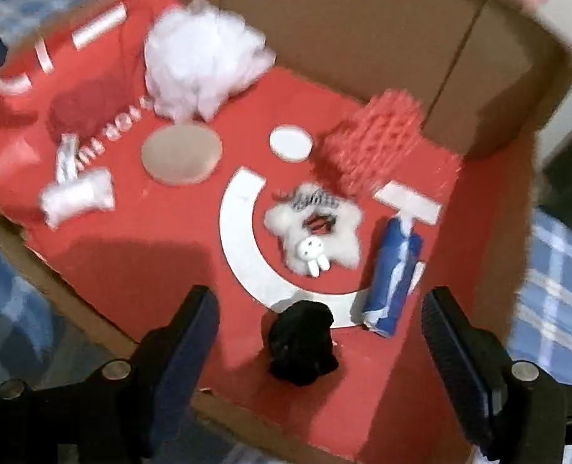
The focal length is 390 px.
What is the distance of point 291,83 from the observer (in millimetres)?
319

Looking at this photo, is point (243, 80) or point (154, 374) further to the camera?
point (243, 80)

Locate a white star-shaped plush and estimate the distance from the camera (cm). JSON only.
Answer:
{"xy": [315, 227], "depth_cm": 23.4}

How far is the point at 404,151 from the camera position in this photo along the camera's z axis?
243mm

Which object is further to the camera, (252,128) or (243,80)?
(252,128)

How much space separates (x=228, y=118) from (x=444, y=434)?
0.253 metres

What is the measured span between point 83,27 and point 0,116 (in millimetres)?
103

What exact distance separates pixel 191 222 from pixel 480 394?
0.649 ft

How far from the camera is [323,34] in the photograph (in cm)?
28.2

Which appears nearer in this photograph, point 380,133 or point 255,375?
point 255,375

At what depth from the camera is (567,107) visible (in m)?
0.889

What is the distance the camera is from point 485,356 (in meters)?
0.077

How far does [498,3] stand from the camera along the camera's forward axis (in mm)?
193

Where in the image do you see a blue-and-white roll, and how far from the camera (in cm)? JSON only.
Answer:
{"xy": [393, 277], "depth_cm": 21.5}

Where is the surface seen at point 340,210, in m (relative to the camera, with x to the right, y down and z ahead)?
(0.034, -0.013, 0.241)

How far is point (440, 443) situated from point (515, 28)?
0.253 metres

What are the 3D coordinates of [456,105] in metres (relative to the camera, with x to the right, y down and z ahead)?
(0.131, -0.097, 0.267)

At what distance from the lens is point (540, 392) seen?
62mm

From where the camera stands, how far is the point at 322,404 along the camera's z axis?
0.190 metres
